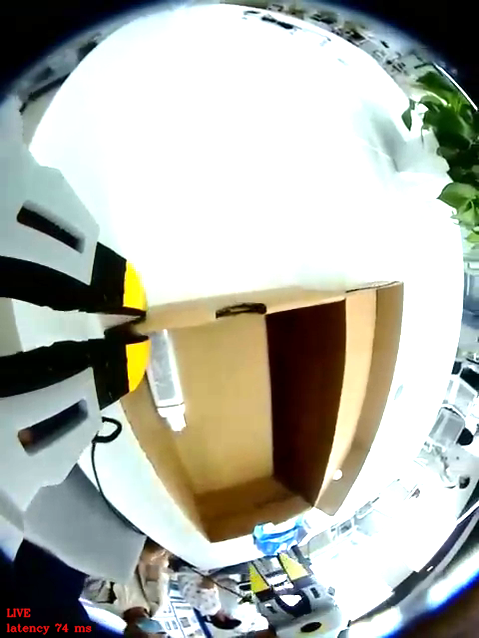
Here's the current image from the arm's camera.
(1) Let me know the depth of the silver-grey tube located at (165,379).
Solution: 16.4 centimeters.
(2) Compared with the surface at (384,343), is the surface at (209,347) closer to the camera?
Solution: Yes.
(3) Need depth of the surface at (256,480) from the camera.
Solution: 26.3 centimeters.
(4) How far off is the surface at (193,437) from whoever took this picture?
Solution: 21.3 centimeters.
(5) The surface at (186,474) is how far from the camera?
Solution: 21.5 centimeters.
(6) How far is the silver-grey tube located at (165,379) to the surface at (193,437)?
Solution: 9.6 centimeters.
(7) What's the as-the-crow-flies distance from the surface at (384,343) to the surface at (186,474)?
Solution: 31.7 centimeters.
